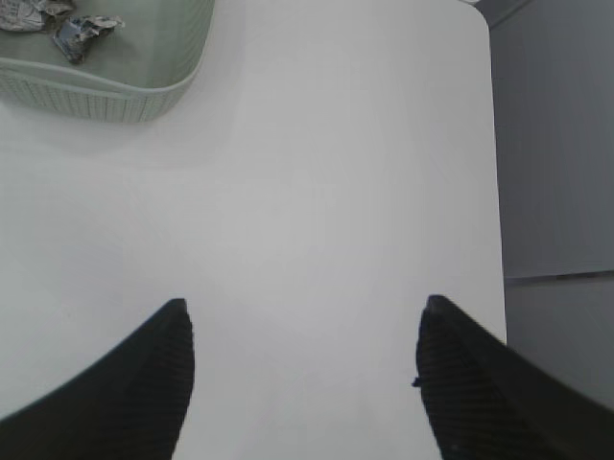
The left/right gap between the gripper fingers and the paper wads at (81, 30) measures 0.150 metres left.
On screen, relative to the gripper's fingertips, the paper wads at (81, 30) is higher.
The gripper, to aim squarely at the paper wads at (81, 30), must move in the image up.
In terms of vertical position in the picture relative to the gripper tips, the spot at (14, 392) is further down.
